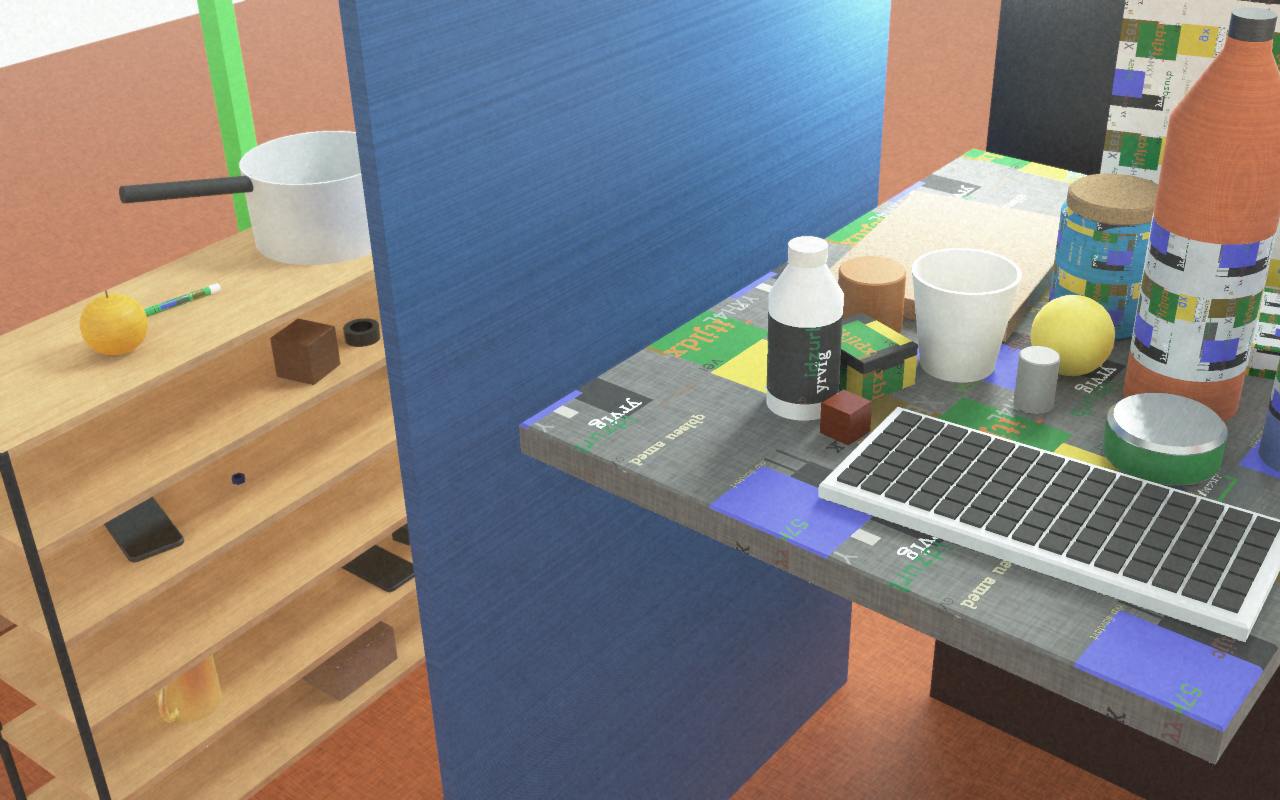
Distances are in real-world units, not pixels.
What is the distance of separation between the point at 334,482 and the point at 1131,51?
117.1 centimetres

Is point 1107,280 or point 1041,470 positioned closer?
point 1041,470

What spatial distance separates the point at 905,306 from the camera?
127.9 cm

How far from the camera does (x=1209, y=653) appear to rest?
2.921ft

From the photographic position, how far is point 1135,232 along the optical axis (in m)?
1.182

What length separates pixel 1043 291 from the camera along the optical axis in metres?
1.319

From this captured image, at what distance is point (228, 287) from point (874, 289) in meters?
0.968

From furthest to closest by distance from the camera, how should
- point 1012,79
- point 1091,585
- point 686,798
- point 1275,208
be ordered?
point 686,798 > point 1012,79 > point 1275,208 > point 1091,585

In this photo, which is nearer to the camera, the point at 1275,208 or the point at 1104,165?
the point at 1275,208

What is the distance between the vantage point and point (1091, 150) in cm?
161.3

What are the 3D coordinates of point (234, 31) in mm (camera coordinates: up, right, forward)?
(648, -713, 2517)

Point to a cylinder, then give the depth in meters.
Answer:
(874, 289), 1.221 meters

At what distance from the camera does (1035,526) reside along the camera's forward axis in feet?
3.222

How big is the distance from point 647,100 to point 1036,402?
472 mm

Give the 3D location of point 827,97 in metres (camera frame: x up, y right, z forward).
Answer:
(0.339, 0.210, 1.602)

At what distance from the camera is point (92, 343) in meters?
1.668

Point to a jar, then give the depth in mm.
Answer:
[1105, 244], 1190 mm

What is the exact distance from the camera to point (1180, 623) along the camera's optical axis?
3.004 ft

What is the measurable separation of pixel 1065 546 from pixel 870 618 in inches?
53.54
